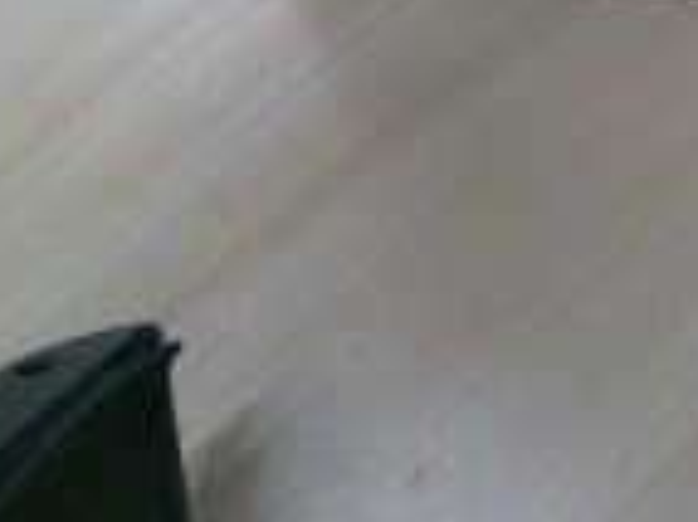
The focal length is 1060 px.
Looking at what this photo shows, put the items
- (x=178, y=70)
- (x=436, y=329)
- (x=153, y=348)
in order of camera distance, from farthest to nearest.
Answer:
(x=178, y=70)
(x=436, y=329)
(x=153, y=348)

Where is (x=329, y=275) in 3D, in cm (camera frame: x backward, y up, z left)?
(-11.5, -0.2, 0.1)

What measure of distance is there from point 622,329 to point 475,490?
0.022 metres

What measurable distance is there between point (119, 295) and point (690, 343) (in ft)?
0.196

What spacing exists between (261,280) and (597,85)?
4.4 centimetres

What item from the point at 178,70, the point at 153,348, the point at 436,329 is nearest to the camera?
the point at 153,348

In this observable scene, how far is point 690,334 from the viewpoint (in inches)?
4.07

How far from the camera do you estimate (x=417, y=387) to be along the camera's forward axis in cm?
10.7

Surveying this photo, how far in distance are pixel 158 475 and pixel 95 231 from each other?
42 millimetres

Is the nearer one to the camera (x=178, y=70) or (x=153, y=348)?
(x=153, y=348)

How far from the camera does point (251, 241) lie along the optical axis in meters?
0.119

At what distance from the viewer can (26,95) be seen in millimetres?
134

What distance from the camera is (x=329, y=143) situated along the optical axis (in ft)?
0.404

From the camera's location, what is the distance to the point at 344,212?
11.8 cm

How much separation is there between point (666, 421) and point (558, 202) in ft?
0.090

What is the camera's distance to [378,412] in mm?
106

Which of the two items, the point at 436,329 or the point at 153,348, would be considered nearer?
the point at 153,348

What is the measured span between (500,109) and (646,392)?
0.125 feet

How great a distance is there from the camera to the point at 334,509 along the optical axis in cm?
10.2

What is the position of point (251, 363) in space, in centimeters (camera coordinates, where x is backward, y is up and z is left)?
(-11.2, -1.0, 0.9)

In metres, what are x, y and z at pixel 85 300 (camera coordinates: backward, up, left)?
(-0.119, -0.004, 0.026)

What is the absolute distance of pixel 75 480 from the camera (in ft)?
0.256
